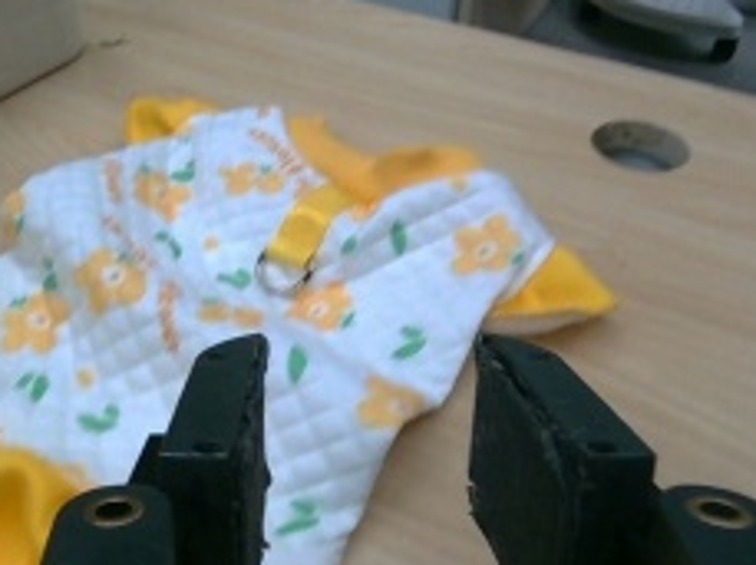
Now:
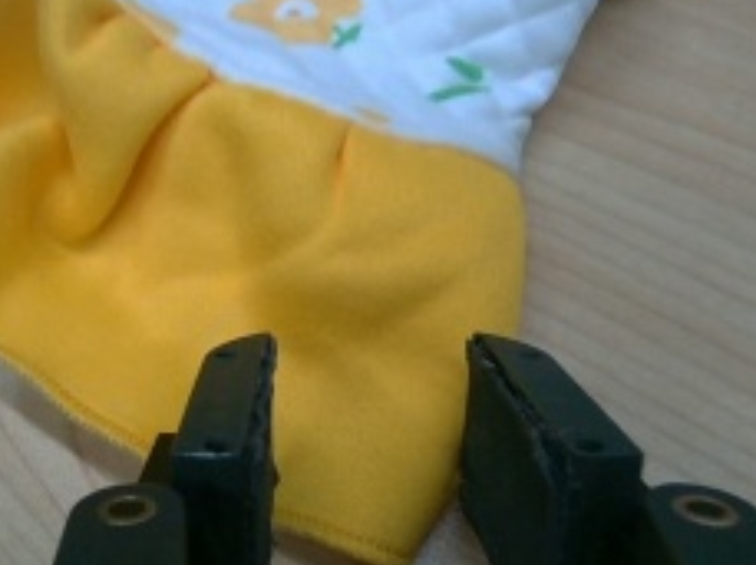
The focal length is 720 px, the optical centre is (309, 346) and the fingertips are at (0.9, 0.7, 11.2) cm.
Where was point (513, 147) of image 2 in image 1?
out of view
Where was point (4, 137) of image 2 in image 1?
out of view
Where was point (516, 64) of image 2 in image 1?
[334, 503]
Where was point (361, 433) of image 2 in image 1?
out of view
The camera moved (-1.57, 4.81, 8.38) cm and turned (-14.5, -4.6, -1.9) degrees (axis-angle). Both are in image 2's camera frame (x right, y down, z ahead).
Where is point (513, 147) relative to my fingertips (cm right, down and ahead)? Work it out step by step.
Same point in image 1: out of view, so can't triangulate
Depth ≈ 13.9 cm
Right of the camera = (x - centre x) × depth / focal length = (513 - 309) × 13.9 / 720 = 3.9 cm
Down from the camera = (y - centre y) × depth / focal length = (147 - 346) × 13.9 / 720 = -3.8 cm
From the fingertips = (right, down, depth) - fingertips = (3.9, -3.8, 13.9) - (0.9, 0.7, 11.2) = (3.0, -4.5, 2.7) cm
Between the fingers? no
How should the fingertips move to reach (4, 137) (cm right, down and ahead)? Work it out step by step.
Same point in image 1: out of view, so can't triangulate
Depth ≈ 12.4 cm
Right of the camera = (x - centre x) × depth / focal length = (4 - 309) × 12.4 / 720 = -5.3 cm
Down from the camera = (y - centre y) × depth / focal length = (137 - 346) × 12.4 / 720 = -3.6 cm
From the fingertips = (right, down, depth) - fingertips = (-5.3, -3.6, 12.4) - (0.9, 0.7, 11.2) = (-6.2, -4.3, 1.2) cm
Between the fingers? no
